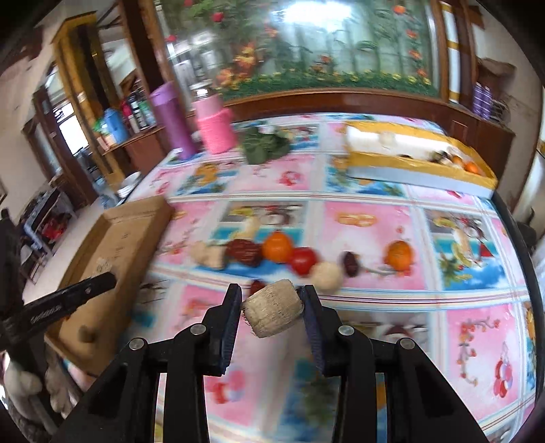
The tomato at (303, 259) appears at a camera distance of 20 centimeters.
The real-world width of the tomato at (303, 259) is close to 2 centimeters.
